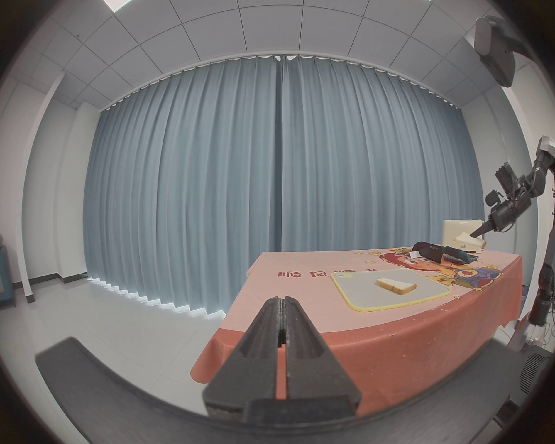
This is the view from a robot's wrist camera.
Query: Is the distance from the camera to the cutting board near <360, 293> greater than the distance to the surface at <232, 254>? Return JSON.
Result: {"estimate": false}
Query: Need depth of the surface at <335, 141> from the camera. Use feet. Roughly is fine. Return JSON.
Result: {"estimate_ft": 4}
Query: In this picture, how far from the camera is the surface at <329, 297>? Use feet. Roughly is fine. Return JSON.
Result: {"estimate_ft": 1}
